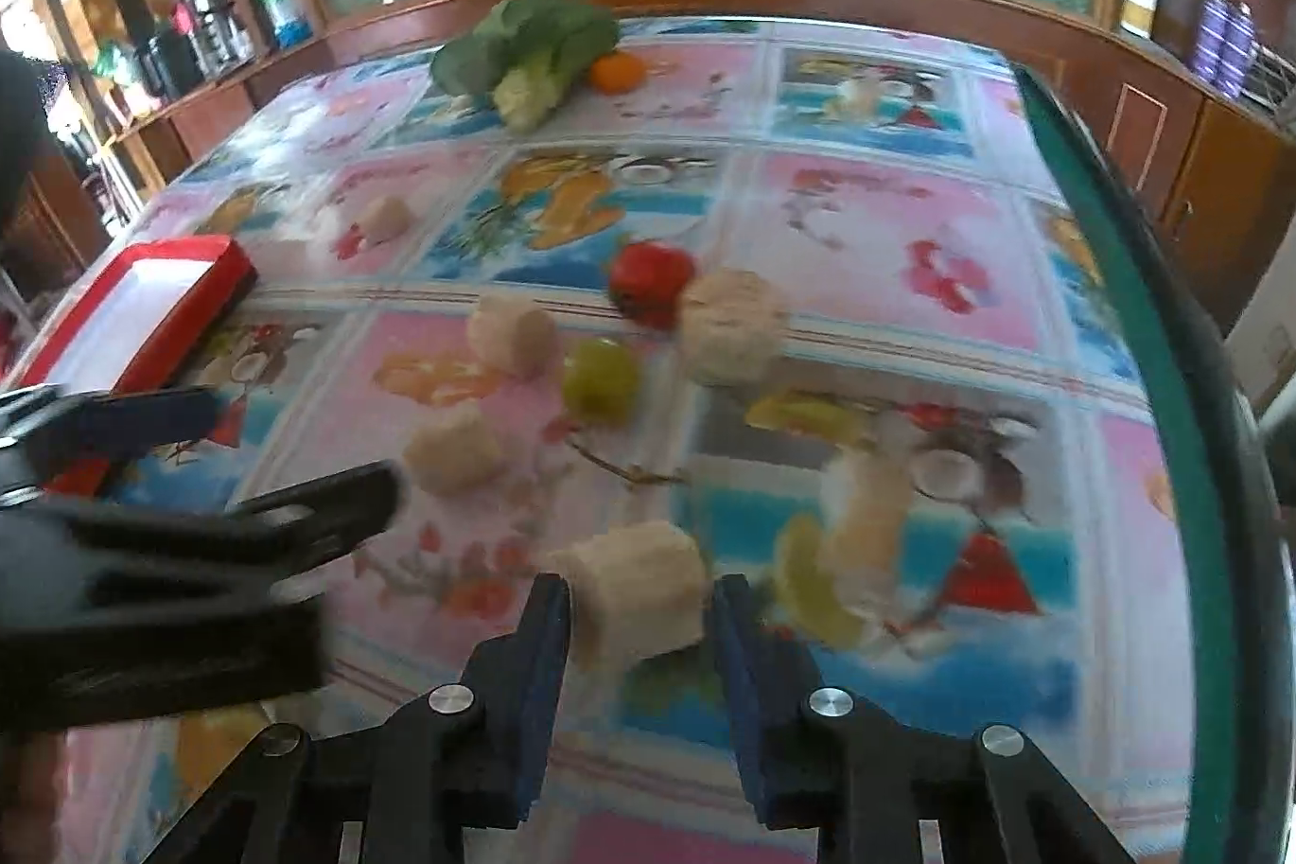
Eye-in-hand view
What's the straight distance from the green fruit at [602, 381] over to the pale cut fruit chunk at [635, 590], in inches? 2.7 inches.
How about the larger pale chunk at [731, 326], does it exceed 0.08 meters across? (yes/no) No.
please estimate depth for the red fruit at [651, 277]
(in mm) 187 millimeters.
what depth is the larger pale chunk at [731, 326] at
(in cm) 16.7 centimeters.
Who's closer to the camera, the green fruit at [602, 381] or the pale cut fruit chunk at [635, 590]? The pale cut fruit chunk.
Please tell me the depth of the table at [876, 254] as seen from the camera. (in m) 0.216 meters.
